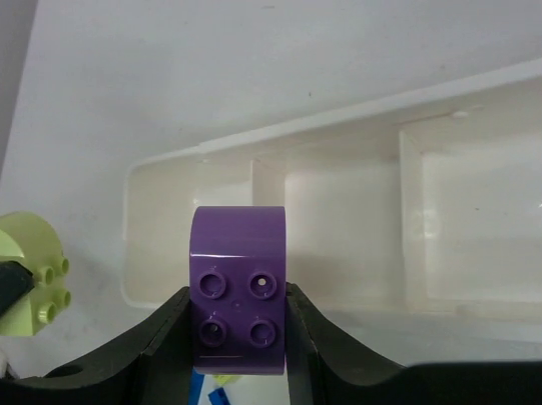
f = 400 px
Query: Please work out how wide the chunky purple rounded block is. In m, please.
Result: 0.031 meters
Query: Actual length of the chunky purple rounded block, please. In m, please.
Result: 0.057 meters
